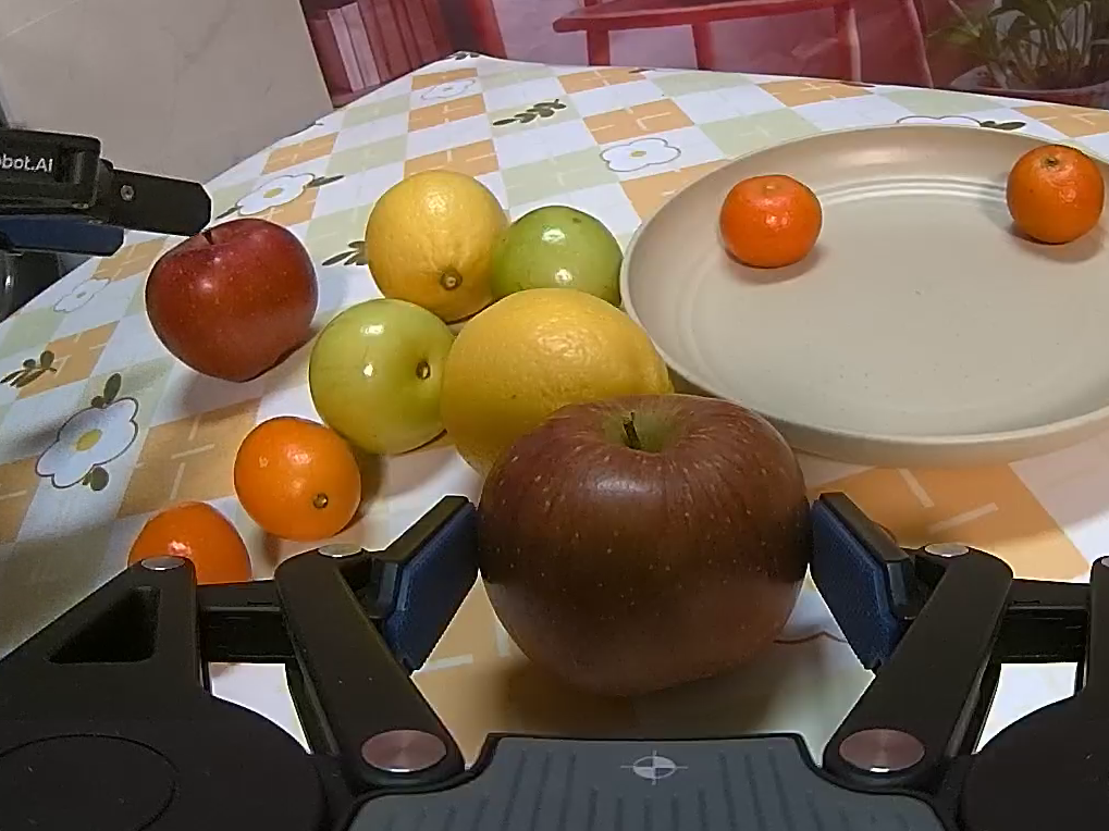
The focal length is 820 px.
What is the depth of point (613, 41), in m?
0.913
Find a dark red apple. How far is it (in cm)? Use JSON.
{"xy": [644, 543], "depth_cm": 11.8}
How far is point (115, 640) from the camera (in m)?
0.071
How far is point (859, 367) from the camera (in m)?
0.242
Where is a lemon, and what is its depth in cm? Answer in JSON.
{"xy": [434, 244], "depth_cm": 27.7}
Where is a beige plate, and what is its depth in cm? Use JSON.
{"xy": [922, 369], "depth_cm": 23.6}
